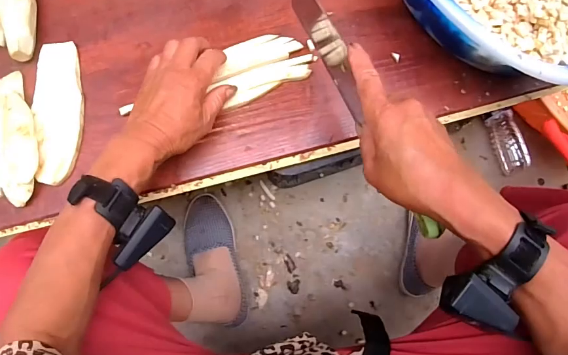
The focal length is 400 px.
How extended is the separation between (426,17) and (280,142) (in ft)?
0.750

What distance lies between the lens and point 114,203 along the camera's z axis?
319 mm

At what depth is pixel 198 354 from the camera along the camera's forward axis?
0.408 m

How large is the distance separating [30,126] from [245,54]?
270mm

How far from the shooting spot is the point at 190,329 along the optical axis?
684 mm

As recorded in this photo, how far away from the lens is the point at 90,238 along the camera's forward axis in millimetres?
299

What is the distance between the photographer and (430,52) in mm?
466

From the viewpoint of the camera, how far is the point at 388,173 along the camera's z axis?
294 millimetres

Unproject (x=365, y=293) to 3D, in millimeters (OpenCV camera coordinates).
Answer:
(149, 210, 701)

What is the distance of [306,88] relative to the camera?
45.3 centimetres

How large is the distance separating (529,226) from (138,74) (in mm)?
437

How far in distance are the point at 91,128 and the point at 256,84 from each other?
20.5 centimetres

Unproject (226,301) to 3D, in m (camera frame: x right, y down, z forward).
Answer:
(-0.086, 0.192, 0.594)

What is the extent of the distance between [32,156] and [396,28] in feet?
1.548

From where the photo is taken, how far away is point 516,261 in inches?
10.12

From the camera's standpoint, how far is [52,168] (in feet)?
1.369

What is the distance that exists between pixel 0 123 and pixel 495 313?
0.564m

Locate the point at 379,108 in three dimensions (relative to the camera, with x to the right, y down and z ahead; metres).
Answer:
(0.073, -0.052, 0.297)
